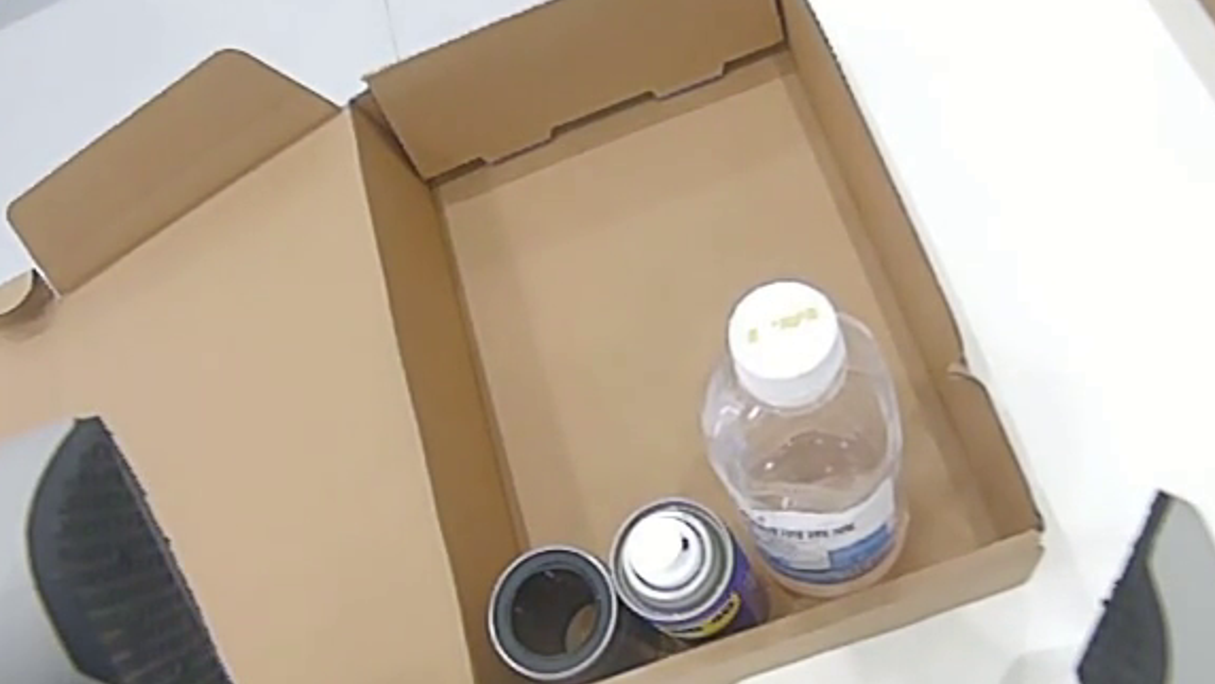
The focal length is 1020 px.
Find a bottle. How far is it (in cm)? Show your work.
Location: (806, 442)
Edge pixels: (706, 441), (901, 436)
Apparent size = √((901 - 706)² + (441 - 436)²) = 195 px
Physical size ≈ 5.9 cm
Distance from the camera = focal length × physical size / apparent size = 1020 × 5.9 / 195 = 30.9 cm
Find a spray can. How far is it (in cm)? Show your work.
Location: (685, 574)
Edge pixels: (626, 602), (736, 547)
Apparent size = √((736 - 626)² + (602 - 547)²) = 123 px
Physical size ≈ 4.2 cm
Distance from the camera = focal length × physical size / apparent size = 1020 × 4.2 / 123 = 34.8 cm
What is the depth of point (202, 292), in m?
0.50
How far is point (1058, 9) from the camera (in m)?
0.50
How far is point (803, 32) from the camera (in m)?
0.48
